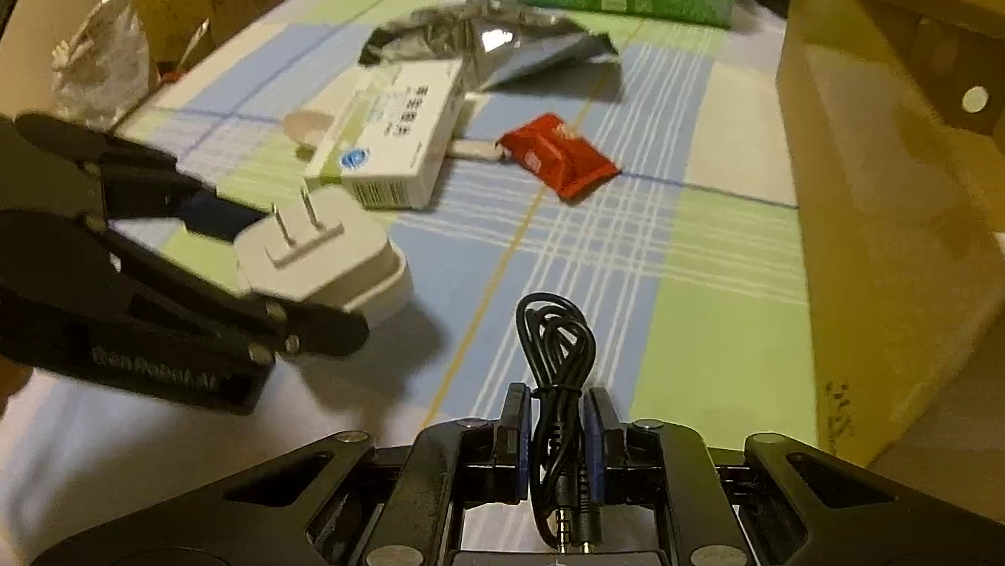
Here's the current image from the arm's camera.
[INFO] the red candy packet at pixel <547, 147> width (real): 3.6 cm
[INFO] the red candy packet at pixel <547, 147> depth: 31.1 cm
